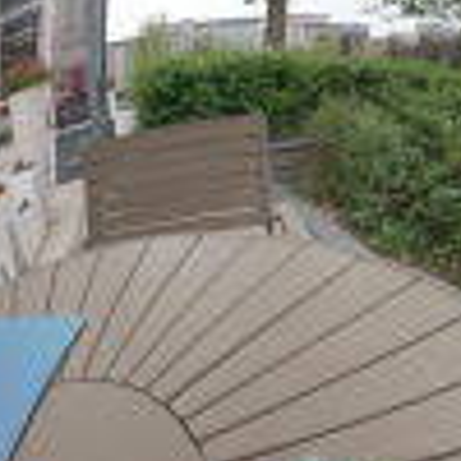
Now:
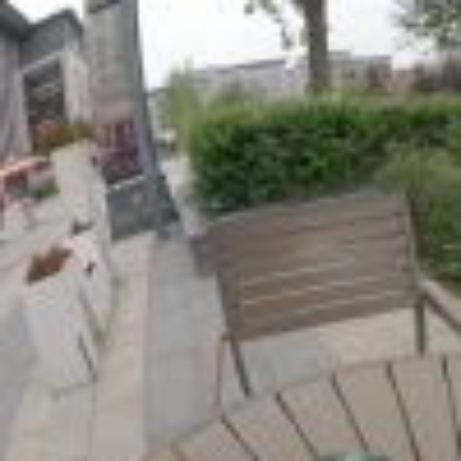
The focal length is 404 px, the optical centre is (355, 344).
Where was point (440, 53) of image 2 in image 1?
[406, 21]
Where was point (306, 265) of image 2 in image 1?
[164, 180]
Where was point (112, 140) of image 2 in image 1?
[68, 85]
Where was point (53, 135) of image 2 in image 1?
[13, 80]
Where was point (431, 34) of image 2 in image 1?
[397, 1]
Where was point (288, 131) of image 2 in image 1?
[227, 79]
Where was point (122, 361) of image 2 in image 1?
hidden
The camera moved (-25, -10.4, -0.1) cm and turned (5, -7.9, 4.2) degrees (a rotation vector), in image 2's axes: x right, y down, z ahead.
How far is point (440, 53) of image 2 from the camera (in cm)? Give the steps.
Match in image 1: (406, 21)
Lens distortion: too large to triangulate
Depth: about 475.8 cm
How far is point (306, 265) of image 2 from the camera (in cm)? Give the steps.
Match in image 1: (164, 180)
Lens distortion: too large to triangulate
Depth: about 92.9 cm
